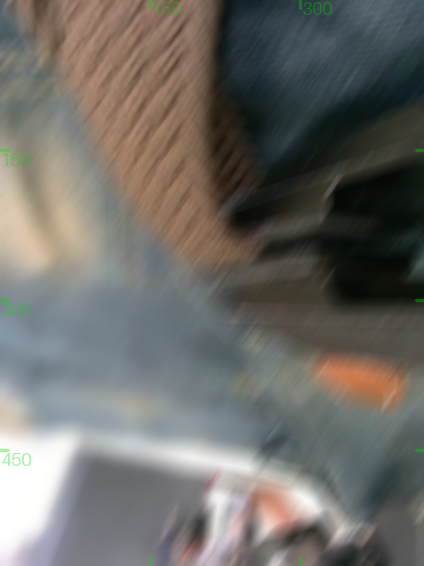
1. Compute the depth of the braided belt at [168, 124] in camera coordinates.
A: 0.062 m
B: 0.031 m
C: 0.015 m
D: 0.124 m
A
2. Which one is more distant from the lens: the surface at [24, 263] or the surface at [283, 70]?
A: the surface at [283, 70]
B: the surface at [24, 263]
B
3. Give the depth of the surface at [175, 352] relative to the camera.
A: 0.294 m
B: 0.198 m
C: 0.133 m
B
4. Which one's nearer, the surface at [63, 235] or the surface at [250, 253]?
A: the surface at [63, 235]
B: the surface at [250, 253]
B
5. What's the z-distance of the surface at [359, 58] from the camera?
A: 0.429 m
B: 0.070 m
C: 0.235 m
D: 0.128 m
B
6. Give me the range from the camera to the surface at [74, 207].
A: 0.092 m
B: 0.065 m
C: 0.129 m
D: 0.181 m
C
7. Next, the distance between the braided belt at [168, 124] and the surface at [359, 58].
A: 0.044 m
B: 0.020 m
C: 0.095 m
A
